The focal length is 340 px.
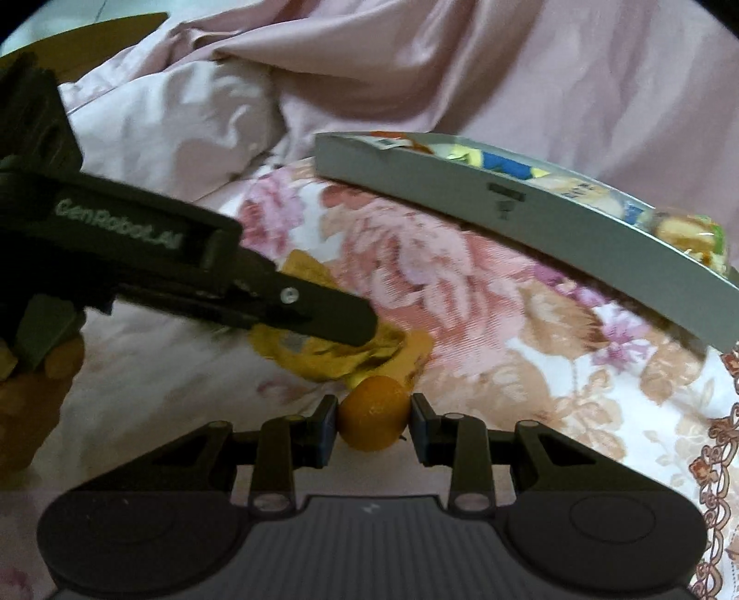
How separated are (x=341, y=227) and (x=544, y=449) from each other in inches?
8.89

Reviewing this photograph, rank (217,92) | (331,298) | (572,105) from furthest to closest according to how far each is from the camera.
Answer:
(572,105) → (217,92) → (331,298)

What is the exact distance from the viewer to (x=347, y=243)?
25.9 centimetres

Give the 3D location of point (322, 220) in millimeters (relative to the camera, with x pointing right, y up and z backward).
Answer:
(-42, 83, -273)

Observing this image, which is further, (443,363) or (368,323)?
(443,363)

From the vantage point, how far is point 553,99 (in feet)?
1.157

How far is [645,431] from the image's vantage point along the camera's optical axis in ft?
0.510

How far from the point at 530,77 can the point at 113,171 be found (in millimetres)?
527

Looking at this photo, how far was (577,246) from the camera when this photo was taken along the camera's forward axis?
0.160m

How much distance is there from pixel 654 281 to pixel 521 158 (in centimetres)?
31.0

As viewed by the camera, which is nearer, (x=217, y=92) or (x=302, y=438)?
(x=302, y=438)

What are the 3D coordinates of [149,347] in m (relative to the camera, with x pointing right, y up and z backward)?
(-0.158, -0.019, -0.204)

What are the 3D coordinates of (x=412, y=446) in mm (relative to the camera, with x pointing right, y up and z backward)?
(20, -65, -167)

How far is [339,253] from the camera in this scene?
10.35 inches

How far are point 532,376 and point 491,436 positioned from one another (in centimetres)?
12.2

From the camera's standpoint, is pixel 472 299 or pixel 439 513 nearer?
pixel 439 513

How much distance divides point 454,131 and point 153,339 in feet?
1.497

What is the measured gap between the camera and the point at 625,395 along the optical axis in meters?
0.169

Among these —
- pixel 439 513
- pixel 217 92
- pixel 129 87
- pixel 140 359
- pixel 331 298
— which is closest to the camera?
pixel 439 513

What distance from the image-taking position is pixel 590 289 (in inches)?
6.80

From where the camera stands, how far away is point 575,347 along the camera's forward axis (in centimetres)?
18.3

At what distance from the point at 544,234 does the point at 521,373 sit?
8.5 centimetres

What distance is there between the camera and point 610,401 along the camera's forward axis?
17.2 cm
